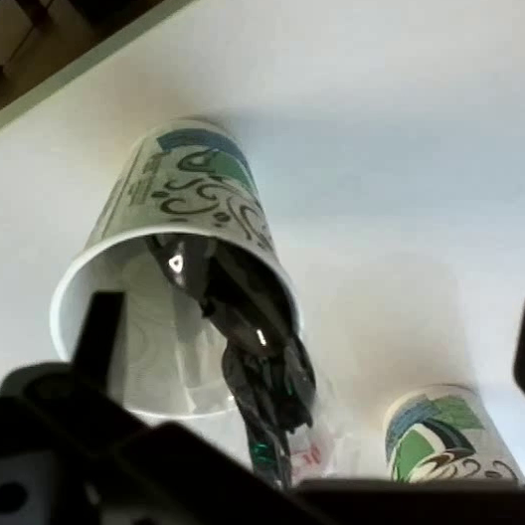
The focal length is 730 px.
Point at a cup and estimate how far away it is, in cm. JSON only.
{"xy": [444, 444], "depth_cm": 38.3}
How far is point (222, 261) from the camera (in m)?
0.241
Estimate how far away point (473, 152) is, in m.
0.341
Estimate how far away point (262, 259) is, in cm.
23.3
